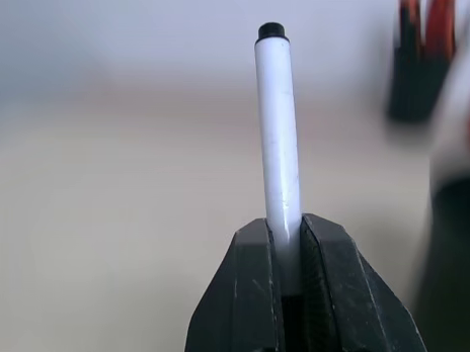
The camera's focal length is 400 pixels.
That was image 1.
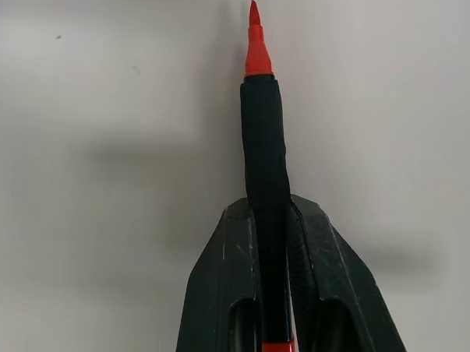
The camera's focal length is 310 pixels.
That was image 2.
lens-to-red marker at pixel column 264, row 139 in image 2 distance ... 90mm
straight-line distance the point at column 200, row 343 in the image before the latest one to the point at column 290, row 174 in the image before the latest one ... 47mm
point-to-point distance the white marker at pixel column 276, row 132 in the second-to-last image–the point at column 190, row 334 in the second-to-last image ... 52mm
